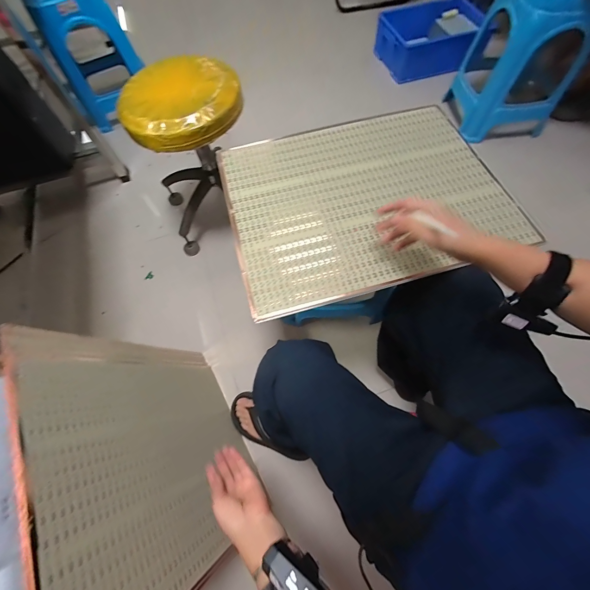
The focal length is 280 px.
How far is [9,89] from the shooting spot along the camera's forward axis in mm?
830

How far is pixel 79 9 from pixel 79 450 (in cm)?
158.2

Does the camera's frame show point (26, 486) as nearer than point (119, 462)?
Yes

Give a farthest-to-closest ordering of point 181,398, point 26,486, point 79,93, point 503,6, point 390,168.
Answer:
point 79,93
point 503,6
point 181,398
point 390,168
point 26,486

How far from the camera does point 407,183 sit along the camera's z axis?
556 millimetres

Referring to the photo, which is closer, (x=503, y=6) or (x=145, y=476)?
(x=145, y=476)

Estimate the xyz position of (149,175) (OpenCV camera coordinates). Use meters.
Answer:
(-0.672, -0.550, 1.291)

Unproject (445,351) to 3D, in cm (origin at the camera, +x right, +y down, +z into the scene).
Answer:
(27.3, 10.3, 50.6)

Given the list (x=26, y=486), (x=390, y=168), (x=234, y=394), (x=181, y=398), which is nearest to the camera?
(x=26, y=486)

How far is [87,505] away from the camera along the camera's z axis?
376 mm

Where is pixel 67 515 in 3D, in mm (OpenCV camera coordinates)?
(-284, 276, 350)

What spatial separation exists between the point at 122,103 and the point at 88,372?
0.672m

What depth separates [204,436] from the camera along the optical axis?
0.647 metres

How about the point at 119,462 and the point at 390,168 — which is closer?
the point at 119,462

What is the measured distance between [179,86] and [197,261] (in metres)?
0.535

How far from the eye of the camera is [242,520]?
0.370 m

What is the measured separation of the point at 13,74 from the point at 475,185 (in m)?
1.330

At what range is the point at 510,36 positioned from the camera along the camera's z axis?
3.236ft

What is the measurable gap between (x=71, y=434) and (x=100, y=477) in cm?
7.7

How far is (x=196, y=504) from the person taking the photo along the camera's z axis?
523 millimetres

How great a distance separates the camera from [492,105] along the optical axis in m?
1.134

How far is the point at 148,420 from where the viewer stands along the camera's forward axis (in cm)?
53.6

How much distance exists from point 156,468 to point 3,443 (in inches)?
9.00
